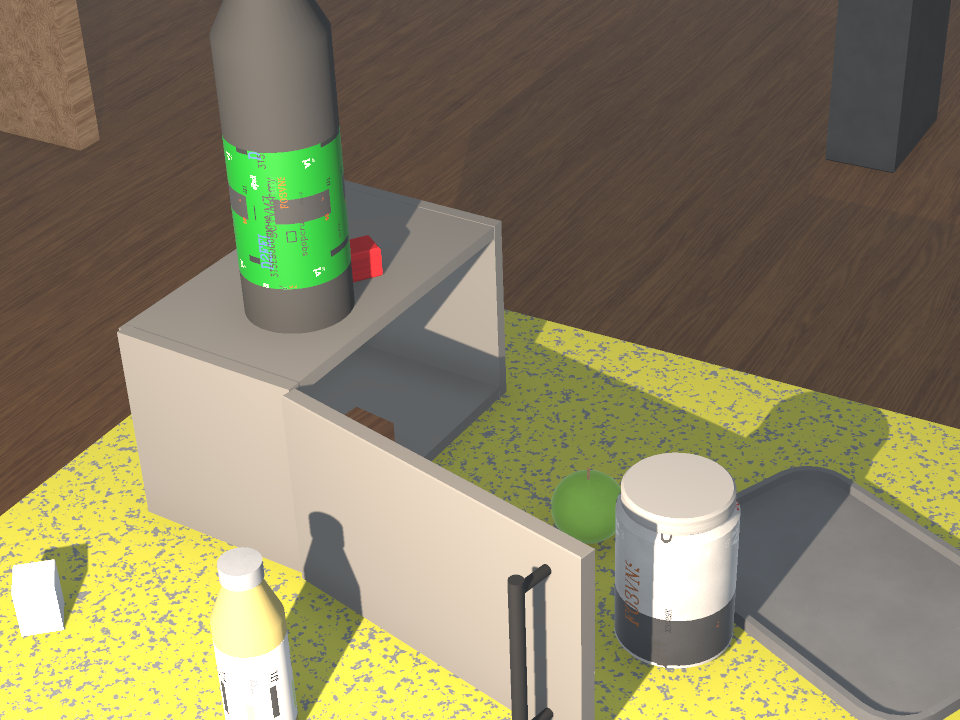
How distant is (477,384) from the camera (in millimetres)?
1539

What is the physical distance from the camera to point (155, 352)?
130.5cm

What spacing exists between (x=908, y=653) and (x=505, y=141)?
2741 mm

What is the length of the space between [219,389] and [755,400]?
508mm

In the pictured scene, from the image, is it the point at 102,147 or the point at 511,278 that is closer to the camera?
the point at 511,278

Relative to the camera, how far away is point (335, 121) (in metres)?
1.248

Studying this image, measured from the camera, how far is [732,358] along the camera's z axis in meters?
3.059

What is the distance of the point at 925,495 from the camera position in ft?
4.581

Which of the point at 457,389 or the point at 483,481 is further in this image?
the point at 457,389

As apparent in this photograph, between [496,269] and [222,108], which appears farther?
[496,269]

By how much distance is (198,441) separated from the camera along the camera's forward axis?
1330 mm

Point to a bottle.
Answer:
(251, 642)

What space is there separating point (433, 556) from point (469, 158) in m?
2.680

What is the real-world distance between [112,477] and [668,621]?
0.527m

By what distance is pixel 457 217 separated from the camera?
4.798ft

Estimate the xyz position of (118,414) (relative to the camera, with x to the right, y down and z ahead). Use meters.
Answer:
(-0.639, 0.096, 2.973)

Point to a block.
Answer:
(38, 597)

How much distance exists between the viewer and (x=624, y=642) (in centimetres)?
124.0

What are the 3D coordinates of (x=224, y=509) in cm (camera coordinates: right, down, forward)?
(-20.6, 12.0, 135.5)
